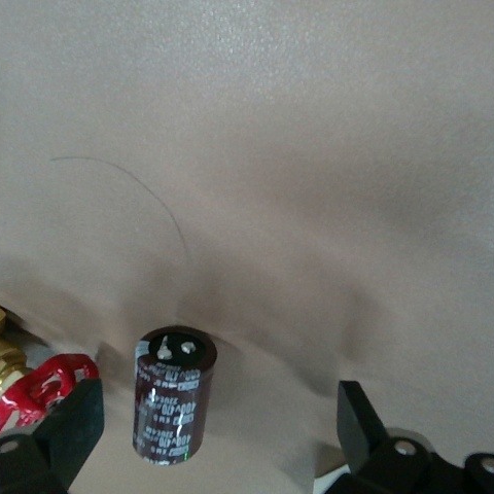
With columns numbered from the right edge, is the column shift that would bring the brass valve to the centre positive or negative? Negative
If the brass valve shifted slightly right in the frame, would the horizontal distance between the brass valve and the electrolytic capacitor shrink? Yes
